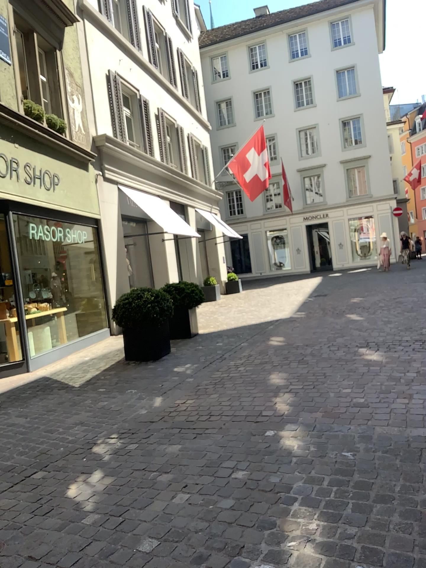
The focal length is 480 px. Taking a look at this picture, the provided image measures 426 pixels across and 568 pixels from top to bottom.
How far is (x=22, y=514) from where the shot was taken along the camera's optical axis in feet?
8.77

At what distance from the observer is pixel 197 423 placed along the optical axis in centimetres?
377

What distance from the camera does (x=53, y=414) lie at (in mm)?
4410

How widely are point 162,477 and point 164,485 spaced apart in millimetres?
126

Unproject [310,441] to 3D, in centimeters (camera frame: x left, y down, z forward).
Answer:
(-64, 105, 312)

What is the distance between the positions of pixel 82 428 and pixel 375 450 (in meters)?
2.37

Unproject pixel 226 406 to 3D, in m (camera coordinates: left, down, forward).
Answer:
(-0.11, 1.08, 4.14)

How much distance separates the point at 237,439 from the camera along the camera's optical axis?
3.33 meters

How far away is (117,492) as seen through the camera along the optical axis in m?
2.75

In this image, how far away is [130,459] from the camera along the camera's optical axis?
10.6ft

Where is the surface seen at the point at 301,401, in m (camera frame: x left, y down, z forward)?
(-0.74, 1.00, 3.98)

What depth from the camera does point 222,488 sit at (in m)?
2.63

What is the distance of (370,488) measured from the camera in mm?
2449

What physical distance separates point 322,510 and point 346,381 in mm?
2223

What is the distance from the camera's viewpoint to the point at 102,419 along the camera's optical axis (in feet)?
13.7
